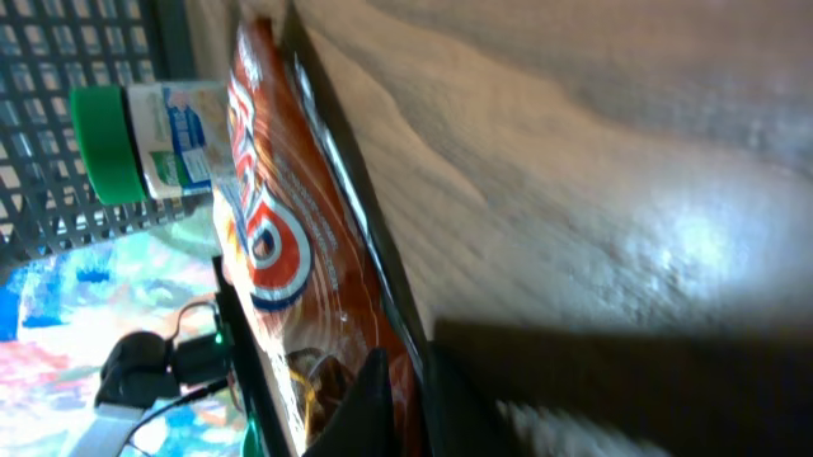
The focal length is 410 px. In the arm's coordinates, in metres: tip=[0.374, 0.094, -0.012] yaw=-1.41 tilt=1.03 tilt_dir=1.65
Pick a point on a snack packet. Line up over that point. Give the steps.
Snack packet: at (297, 262)
Going straight down, the gripper lands at: (409, 374)
Gap right in the picture ~ -0.029 m
Gap up in the picture ~ 0.021 m
Picture right, in the arm's axes = (cos(yaw), sin(yaw)) = (cos(-1.41), sin(-1.41)) = (0.160, -0.987)
Picture up, in the arm's axes = (-sin(yaw), cos(yaw)) = (0.987, 0.160)
Move = gap right * picture right + gap up * picture up = -0.029 * (0.160, -0.987) + 0.021 * (0.987, 0.160) = (0.016, 0.032) m
Target = tip + move = (0.374, 0.094) + (0.016, 0.032) = (0.390, 0.126) m
Length of the move = sqrt(0.016**2 + 0.032**2) = 0.036 m
Lined up before moving (within 0.02 m)? 0.036 >= 0.02, so no
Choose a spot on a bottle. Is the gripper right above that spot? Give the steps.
Bottle: at (150, 127)
Going straight down, the gripper lands at: (409, 374)
Gap right in the picture ~ -0.189 m
Gap up in the picture ~ 0.039 m
Picture right, in the arm's axes = (cos(yaw), sin(yaw)) = (cos(-1.41), sin(-1.41)) = (0.160, -0.987)
Picture up, in the arm's axes = (-sin(yaw), cos(yaw)) = (0.987, 0.160)
Move = gap right * picture right + gap up * picture up = -0.189 * (0.160, -0.987) + 0.039 * (0.987, 0.160) = (0.008, 0.193) m
Target = tip + move = (0.374, 0.094) + (0.008, 0.193) = (0.382, 0.287) m
Length of the move = sqrt(0.008**2 + 0.193**2) = 0.193 m
Lined up (within 0.02 m)? 0.193 >= 0.02, so no
